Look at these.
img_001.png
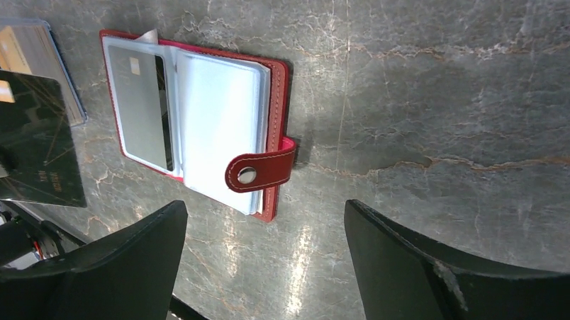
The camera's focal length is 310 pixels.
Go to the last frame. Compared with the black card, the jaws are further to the right in the image.
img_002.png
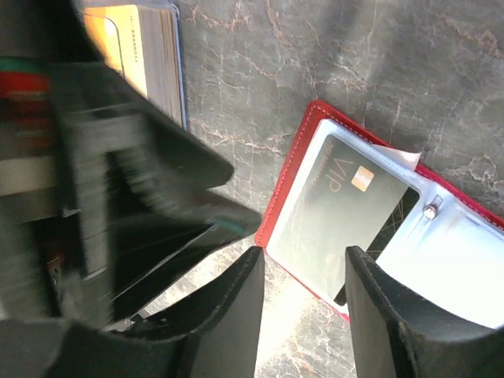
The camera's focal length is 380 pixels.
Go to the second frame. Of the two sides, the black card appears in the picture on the right.
